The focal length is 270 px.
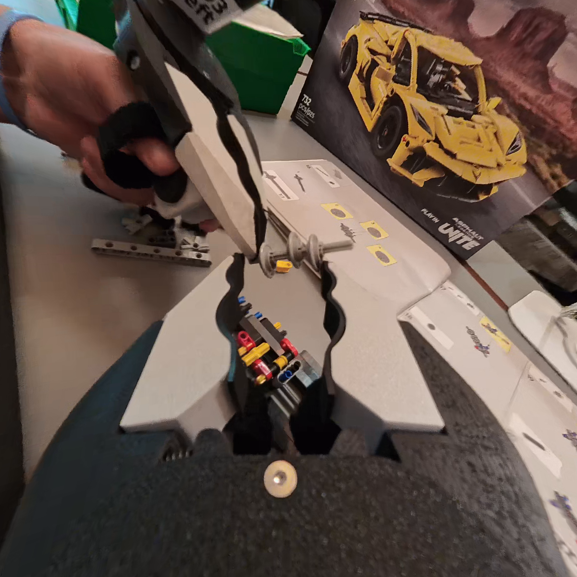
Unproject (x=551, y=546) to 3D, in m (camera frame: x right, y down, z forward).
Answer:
(0.043, 0.042, 0.045)

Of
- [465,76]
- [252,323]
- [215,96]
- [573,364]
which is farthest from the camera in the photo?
[573,364]

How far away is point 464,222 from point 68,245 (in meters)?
0.469

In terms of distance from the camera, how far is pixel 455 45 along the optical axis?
33.2 centimetres

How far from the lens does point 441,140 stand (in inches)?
14.88

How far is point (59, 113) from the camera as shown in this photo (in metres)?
0.171

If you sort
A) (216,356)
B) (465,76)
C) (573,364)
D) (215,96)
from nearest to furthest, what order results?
(216,356) < (215,96) < (465,76) < (573,364)

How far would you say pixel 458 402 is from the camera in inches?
2.64

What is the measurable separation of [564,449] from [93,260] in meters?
0.449

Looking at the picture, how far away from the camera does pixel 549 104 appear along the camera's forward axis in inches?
12.14

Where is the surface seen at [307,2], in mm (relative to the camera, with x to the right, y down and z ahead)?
(67, -1039, 1007)

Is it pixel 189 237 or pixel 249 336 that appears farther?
pixel 189 237

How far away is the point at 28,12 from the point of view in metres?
0.362

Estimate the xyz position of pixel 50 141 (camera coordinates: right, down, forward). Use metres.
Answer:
(-0.161, -0.099, 0.183)

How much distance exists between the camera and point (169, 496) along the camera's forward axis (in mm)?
47

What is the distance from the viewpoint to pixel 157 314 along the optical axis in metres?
0.193

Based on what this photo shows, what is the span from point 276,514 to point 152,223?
0.245 metres

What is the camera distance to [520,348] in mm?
346

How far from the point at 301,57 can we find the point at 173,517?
1.727ft

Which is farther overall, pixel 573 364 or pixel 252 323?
pixel 573 364

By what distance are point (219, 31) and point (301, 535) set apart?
0.463 m

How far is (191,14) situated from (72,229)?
167 millimetres

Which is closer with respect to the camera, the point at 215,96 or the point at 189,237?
the point at 215,96
